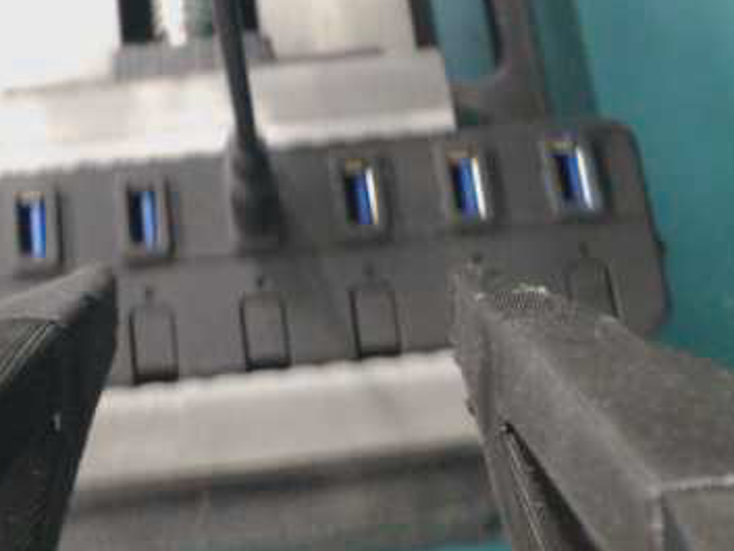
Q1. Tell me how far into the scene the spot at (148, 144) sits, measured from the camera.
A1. 0.262 metres

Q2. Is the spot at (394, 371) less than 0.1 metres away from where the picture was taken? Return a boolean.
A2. false

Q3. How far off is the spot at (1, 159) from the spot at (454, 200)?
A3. 0.088 metres

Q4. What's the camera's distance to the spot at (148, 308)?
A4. 0.250 metres

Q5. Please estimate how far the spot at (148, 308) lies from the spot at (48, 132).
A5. 0.042 metres

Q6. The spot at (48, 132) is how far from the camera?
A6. 0.261 metres

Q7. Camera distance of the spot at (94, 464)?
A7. 0.241 metres

